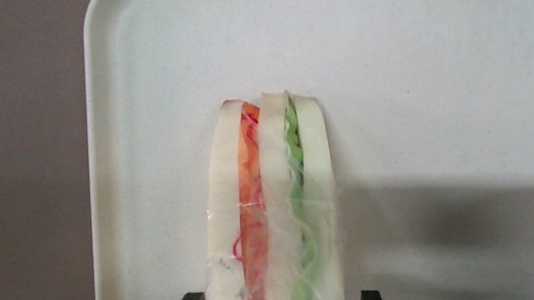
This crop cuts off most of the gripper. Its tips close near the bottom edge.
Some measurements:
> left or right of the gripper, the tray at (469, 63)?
Right
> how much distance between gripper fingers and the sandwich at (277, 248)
Around 38 mm
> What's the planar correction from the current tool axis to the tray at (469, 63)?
86 mm to the right and 93 mm up
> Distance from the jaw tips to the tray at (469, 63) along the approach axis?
Around 32 mm
